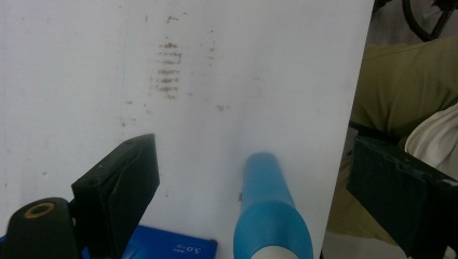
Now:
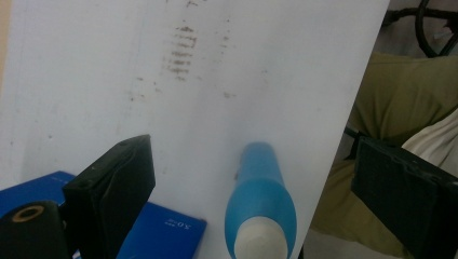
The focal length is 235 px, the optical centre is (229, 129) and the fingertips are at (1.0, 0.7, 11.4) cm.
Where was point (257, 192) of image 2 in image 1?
[265, 217]
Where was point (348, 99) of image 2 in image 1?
[347, 96]
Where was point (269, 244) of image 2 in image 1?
out of view
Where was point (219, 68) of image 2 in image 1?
[209, 81]
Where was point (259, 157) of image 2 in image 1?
[263, 169]
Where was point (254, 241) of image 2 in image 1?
out of view
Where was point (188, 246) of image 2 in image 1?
out of view
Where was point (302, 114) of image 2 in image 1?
[302, 119]
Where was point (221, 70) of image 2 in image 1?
[212, 83]
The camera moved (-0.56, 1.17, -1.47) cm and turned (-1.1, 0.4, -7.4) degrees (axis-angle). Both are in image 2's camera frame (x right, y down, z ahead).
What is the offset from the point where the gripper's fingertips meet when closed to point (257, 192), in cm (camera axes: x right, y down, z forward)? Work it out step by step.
In image 1: (265, 217)
Lens distortion: small
Corrected for the turn = (265, 217) rotated by (1.1, -0.4, 7.4) degrees = (252, 216)
Disparity in y = 216 − 192 = 24 px
Pixels from centre = 216 − 129 = 87 px
Depth = (focal length × move down − pixels from centre × move ahead) ÷ disparity = (235 × 1.17 − 87 × (-1.47)) ÷ 24 = (274.95 − (-127.89)) ÷ 24 = 402.84 ÷ 24 = 16.8 cm
Right of the camera = (x − centre x) × depth ÷ focal length = (257 − 229) × 16.8 ÷ 235 = 2.0 cm
Down from the camera = (y − centre y) × depth ÷ focal length = (192 − 129) × 16.8 ÷ 235 = 4.5 cm
From the fingertips = (right, down, depth) − fingertips = (2.0, 4.5, 16.8) − (1.0, 0.7, 11.4) = (1.0, 3.8, 5.4) cm
Between the fingers? no
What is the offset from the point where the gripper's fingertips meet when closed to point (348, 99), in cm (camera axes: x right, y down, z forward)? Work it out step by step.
In image 1: (347, 96)
Lens distortion: small
Corrected for the turn = (347, 96) rotated by (1.1, -0.4, 7.4) degrees = (349, 107)
Disparity in y = 107 − 99 = 8 px, too small to triangulate
Depth by eye ≈ 30.6 cm
Right of the camera = (x − centre x) × depth ÷ focal length = (348 − 229) × 30.6 ÷ 235 = 15.5 cm
Down from the camera = (y − centre y) × depth ÷ focal length = (99 − 129) × 30.6 ÷ 235 = -3.9 cm
From the fingertips = (right, down, depth) − fingertips = (15.5, -3.9, 30.6) − (1.0, 0.7, 11.4) = (14.5, -4.6, 19.2) cm
Between the fingers? no
